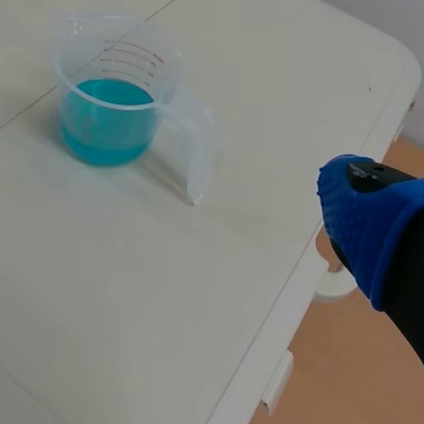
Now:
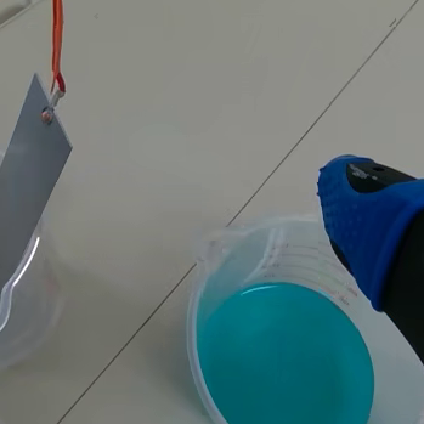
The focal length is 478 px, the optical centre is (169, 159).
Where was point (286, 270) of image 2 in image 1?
[114, 61]
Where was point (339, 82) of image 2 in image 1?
[167, 1]
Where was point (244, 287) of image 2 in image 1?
[91, 74]
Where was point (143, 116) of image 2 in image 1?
[34, 6]
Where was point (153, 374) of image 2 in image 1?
[33, 132]
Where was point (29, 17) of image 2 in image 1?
out of view
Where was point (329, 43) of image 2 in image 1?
out of view
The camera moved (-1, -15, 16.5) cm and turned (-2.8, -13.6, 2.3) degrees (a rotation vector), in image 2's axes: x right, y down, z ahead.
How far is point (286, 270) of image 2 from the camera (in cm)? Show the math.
In image 1: (114, 61)
Lens distortion: small
Without the rotation = (114, 61) rotated by (2.8, 13.6, -2.3) degrees = (224, 36)
Disparity in y = 36 − 270 = -234 px
Pixels from centre = 36 − 159 = -123 px
Depth = (focal length × move down − pixels from centre × move ahead) ÷ disparity = (478 × (-15) − (-123) × 16.5) ÷ (-234) = (-7170 − (-2029.5)) ÷ (-234) = -5140.5 ÷ (-234) = 22.0 cm
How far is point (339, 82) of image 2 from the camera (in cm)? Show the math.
In image 1: (167, 1)
Lens distortion: small
Without the rotation = (167, 1) rotated by (2.8, 13.6, -2.3) degrees = (276, -32)
Disparity in y = -32 − 82 = -114 px
Pixels from centre = -32 − 159 = -191 px
Depth = (focal length × move down − pixels from centre × move ahead) ÷ disparity = (478 × (-15) − (-191) × 16.5) ÷ (-114) = (-7170 − (-3151.5)) ÷ (-114) = -4018.5 ÷ (-114) = 35.2 cm
